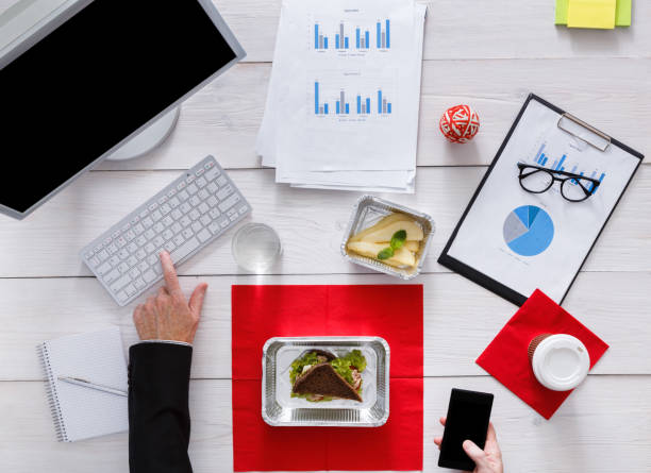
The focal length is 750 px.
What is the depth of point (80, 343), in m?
1.277
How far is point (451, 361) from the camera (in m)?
1.284
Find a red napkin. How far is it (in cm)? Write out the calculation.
Location: (517, 344)
Edges: (511, 390), (561, 307)
Apparent size = √((561 − 511)² + (390 − 307)²) = 97 px
True size ≈ 16.5 cm
Distance from the camera = focal length × true size / apparent size = 750 × 16.5 / 97 = 127.6 cm
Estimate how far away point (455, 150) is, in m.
1.273
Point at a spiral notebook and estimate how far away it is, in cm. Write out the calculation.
Location: (84, 400)
Edges: (83, 334), (88, 438)
Apparent size = √((88 − 83)² + (438 − 334)²) = 104 px
True size ≈ 17.7 cm
Distance from the camera = focal length × true size / apparent size = 750 × 17.7 / 104 = 127.6 cm
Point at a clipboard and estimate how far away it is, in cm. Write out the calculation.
Location: (536, 210)
Edges: (485, 287), (594, 128)
Apparent size = √((594 − 485)² + (287 − 128)²) = 193 px
True size ≈ 32.6 cm
Distance from the camera = focal length × true size / apparent size = 750 × 32.6 / 193 = 126.7 cm
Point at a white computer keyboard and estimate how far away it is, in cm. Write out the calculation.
Location: (166, 231)
Edges: (98, 277), (232, 182)
Apparent size = √((232 − 98)² + (277 − 182)²) = 164 px
True size ≈ 27.8 cm
Distance from the camera = focal length × true size / apparent size = 750 × 27.8 / 164 = 127.1 cm
